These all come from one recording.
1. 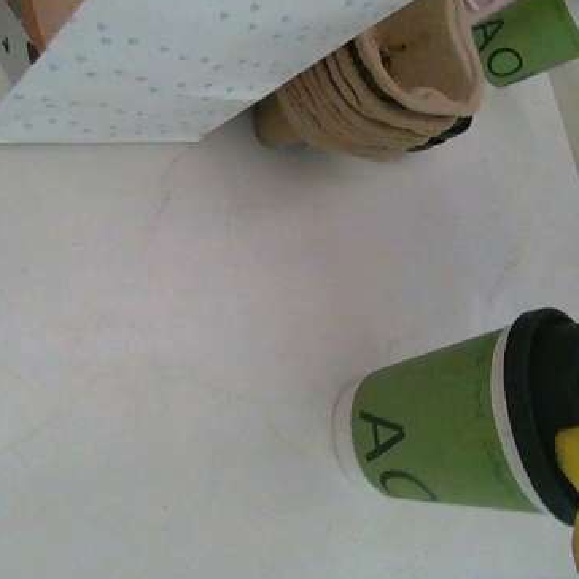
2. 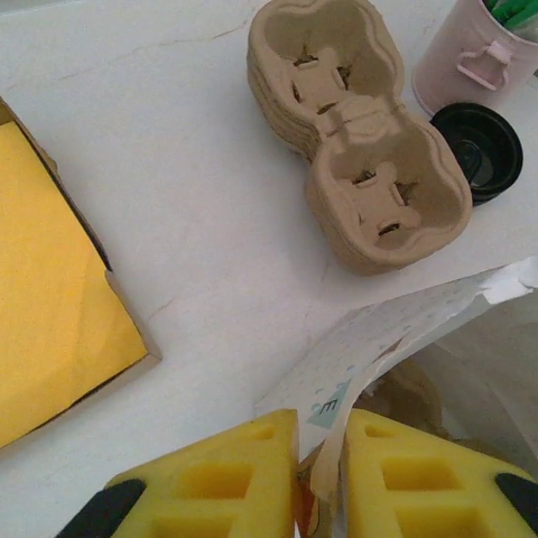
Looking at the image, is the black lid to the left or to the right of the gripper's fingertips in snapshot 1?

Right.

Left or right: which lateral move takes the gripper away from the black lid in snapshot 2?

Left.

